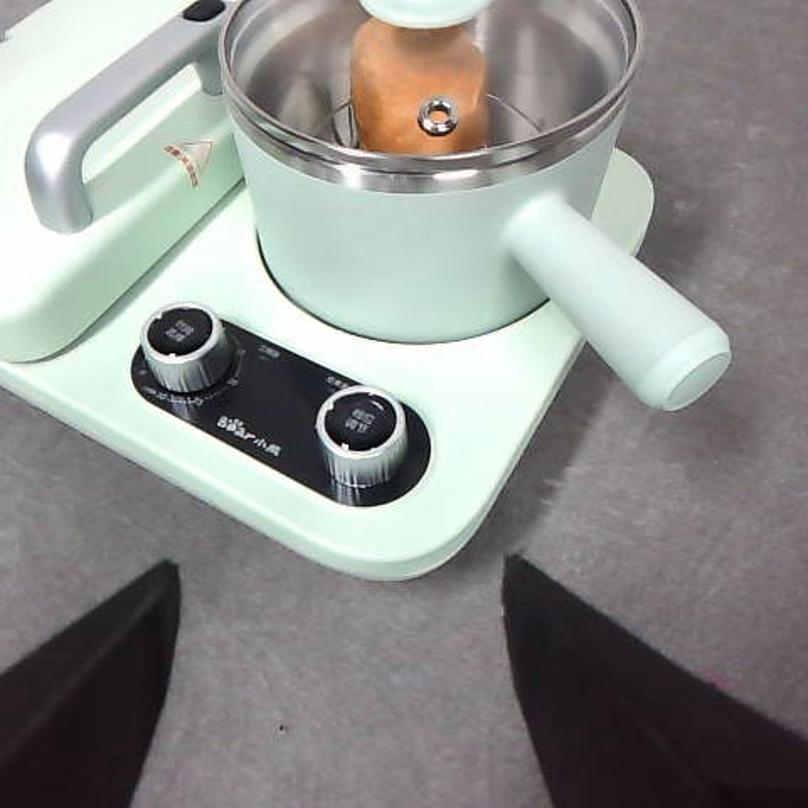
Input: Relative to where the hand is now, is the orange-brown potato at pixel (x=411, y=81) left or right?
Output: right
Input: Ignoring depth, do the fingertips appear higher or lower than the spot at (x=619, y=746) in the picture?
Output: higher
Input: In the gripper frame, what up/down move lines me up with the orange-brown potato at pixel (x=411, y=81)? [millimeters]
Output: up 81
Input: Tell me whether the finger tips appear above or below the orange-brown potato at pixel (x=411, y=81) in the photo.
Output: below
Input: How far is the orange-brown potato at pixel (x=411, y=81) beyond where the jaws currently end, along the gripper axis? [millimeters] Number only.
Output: 208
